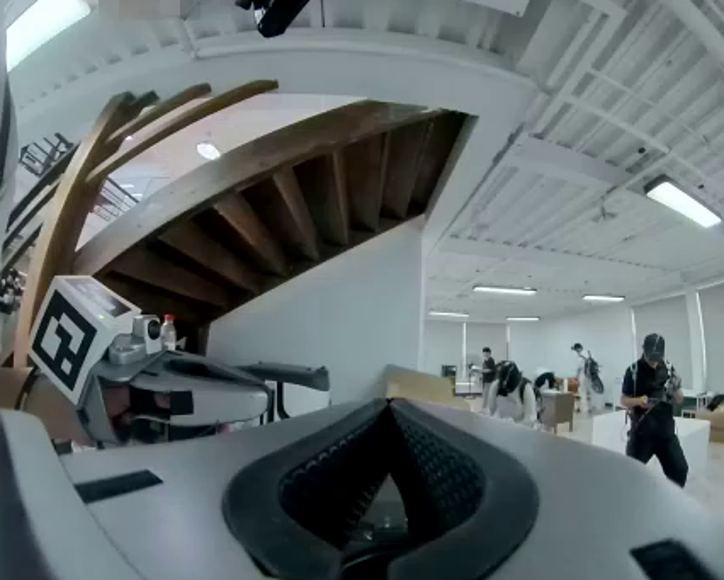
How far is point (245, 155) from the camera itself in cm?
92.2

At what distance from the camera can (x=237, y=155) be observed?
3.029 ft

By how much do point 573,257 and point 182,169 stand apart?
4303 millimetres

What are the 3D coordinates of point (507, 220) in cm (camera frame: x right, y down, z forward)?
(148.2, -70.9, 230.4)

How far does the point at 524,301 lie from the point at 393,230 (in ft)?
12.11

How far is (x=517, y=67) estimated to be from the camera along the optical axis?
2.328 feet

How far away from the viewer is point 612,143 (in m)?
1.05

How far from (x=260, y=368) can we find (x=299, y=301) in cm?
67.2

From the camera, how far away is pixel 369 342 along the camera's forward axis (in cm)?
209.2

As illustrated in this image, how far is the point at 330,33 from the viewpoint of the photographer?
0.76 m

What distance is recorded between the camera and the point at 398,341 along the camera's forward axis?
2.11 metres

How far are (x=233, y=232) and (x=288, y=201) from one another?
1.020ft

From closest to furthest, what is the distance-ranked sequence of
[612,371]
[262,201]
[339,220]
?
1. [262,201]
2. [339,220]
3. [612,371]

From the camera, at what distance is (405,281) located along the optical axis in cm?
218.4

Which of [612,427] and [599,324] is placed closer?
[612,427]

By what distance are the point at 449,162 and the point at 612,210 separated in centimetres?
129.9

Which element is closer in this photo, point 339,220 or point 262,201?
point 262,201

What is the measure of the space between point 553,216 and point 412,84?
81.73 inches

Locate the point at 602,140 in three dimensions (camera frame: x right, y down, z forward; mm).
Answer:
(1538, -964, 1063)

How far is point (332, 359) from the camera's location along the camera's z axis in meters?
2.05

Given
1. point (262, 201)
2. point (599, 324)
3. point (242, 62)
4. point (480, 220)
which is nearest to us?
point (242, 62)

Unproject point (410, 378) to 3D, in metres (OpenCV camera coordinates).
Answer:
(0.371, 0.707, 1.971)
